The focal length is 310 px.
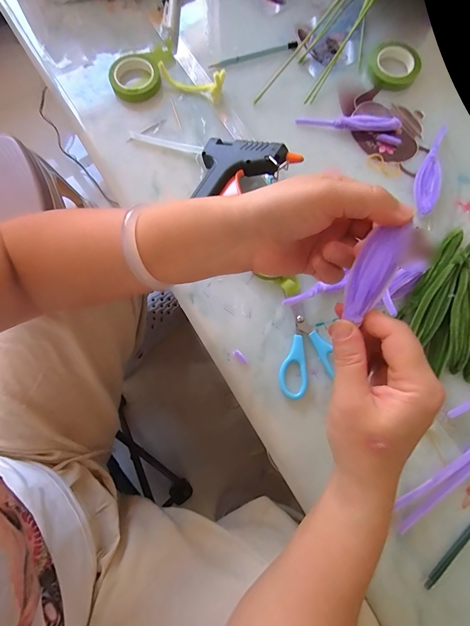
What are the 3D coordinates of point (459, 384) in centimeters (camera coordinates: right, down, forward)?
(23.5, 7.5, 32.0)

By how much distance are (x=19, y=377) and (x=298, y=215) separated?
34.8cm

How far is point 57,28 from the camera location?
0.433 metres

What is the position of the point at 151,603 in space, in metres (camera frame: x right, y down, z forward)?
(-0.086, 0.299, 0.314)

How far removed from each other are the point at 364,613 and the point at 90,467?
13.91 inches

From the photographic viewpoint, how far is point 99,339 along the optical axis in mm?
376

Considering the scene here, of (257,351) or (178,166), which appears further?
(178,166)

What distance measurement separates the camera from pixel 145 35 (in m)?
0.444

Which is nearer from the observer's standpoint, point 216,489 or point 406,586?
point 406,586

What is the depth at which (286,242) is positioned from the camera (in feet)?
0.674

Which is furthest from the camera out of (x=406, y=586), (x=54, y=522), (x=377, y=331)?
(x=54, y=522)

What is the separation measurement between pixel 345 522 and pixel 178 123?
436 millimetres

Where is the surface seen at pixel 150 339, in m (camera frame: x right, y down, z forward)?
(-0.200, 0.064, 0.721)

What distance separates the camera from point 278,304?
1.111ft

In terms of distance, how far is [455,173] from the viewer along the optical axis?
0.385 meters

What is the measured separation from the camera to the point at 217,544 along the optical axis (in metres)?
0.347

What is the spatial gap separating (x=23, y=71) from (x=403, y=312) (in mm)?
1272

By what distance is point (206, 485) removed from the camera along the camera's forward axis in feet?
2.335

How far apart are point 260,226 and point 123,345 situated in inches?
11.73

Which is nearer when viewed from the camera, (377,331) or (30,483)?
(377,331)

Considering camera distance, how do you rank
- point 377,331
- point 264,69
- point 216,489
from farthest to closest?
1. point 216,489
2. point 264,69
3. point 377,331

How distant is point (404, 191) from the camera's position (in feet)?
1.227

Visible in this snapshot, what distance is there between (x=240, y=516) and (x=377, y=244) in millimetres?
404
